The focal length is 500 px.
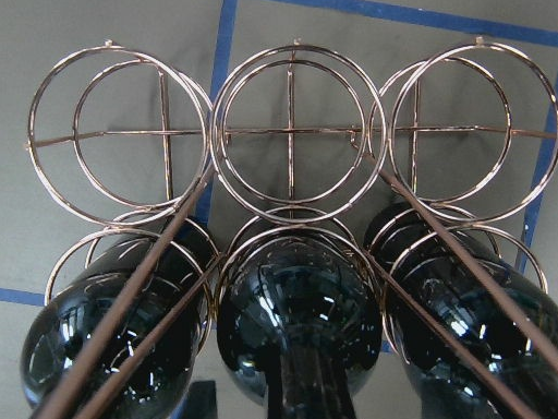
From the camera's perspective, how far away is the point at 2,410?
38.9cm

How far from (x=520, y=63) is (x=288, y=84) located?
16.0cm

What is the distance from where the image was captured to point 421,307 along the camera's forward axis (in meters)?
0.226

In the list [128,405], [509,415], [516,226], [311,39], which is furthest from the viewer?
[516,226]

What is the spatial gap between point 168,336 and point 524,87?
291mm

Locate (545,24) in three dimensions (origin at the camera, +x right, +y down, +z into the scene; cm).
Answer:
(18.0, -12.5, 33.9)

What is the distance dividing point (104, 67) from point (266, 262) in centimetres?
20.9

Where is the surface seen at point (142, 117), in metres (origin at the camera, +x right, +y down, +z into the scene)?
(-0.094, -0.063, 0.349)

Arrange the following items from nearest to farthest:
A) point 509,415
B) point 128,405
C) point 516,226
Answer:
point 509,415, point 128,405, point 516,226

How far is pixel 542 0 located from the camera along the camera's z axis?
1.101 ft

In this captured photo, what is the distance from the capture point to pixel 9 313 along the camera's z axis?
0.375 metres

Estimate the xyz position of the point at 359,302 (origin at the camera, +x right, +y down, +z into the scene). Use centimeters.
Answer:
(3.2, 3.7, 19.8)

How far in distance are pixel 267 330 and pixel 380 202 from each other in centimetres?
19.3

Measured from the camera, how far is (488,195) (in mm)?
360

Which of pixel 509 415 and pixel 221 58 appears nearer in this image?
pixel 509 415

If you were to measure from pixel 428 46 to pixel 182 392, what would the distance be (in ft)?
0.877

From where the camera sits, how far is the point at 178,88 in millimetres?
345

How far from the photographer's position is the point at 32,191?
1.176ft

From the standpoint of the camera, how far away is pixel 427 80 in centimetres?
34.6

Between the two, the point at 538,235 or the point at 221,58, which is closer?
the point at 221,58

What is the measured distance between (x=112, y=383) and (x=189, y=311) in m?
0.067

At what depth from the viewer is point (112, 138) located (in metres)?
0.351

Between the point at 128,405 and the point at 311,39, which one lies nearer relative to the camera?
the point at 128,405
